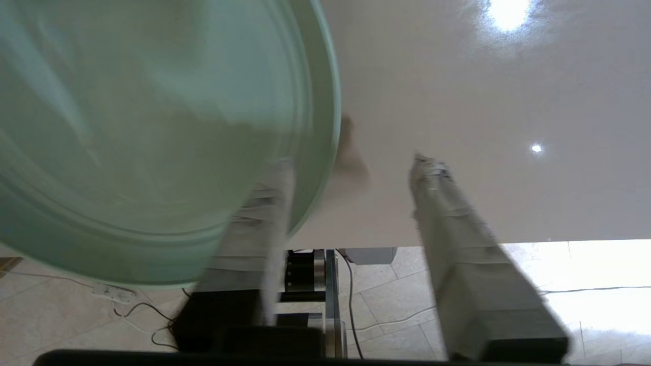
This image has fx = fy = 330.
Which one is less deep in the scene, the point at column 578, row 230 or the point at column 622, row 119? The point at column 622, row 119 is nearer.
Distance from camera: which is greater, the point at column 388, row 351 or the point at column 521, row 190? I think the point at column 388, row 351.
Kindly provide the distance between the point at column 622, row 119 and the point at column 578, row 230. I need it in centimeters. Roughly 6 centimetres.
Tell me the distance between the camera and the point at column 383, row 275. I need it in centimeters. 149 centimetres from the camera.
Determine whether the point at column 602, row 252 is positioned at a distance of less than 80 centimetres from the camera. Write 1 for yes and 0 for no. 0
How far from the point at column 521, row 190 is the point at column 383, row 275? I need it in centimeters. My estimate is 139 centimetres.
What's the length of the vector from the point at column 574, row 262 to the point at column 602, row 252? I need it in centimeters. 12 centimetres
